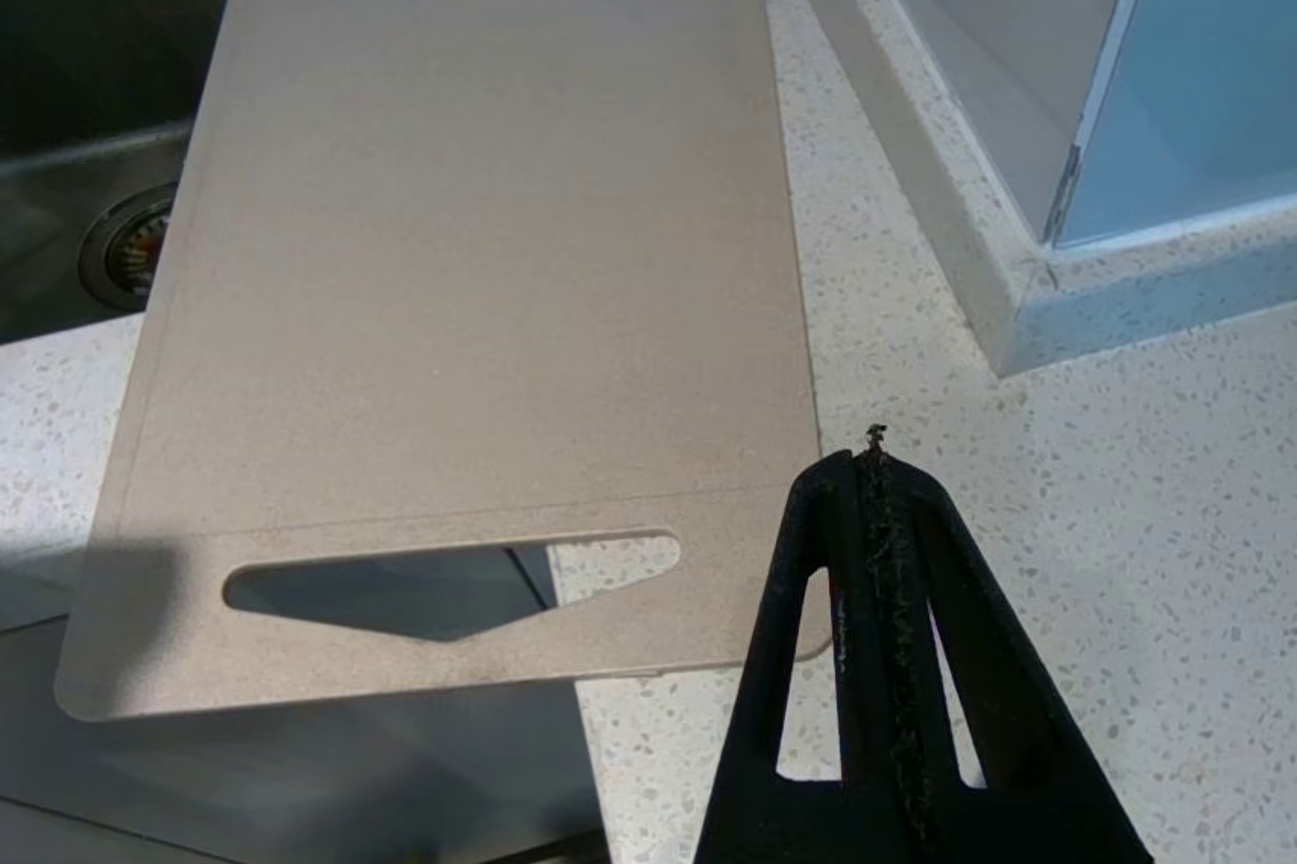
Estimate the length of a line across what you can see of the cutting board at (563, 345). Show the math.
Real size ≈ 25.1 cm
Edges: (138, 345), (808, 345)
Size in the image = 808 − 138 = 670 px
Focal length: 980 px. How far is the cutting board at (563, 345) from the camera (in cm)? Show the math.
Depth = focal length × real size ÷ size in the image = 980 × 25.1 ÷ 670 = 36.7 cm
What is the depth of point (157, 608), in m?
0.319
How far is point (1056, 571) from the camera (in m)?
0.316
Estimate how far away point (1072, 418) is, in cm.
34.2
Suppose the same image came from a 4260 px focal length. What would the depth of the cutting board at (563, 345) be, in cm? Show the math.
Depth = focal length × real size ÷ size in the image = 4260 × 25.1 ÷ 670 = 159.6 cm
